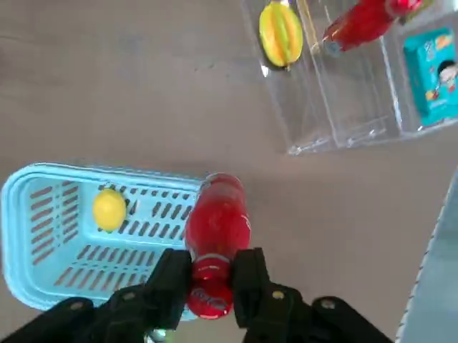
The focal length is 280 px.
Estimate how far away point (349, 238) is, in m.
0.62
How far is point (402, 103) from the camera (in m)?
0.41
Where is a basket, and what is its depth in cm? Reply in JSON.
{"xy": [59, 257], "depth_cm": 50.4}
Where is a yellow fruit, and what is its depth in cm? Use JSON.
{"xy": [280, 28], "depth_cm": 45.5}
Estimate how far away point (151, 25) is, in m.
0.51
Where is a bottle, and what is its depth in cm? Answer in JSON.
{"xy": [369, 19], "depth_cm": 32.5}
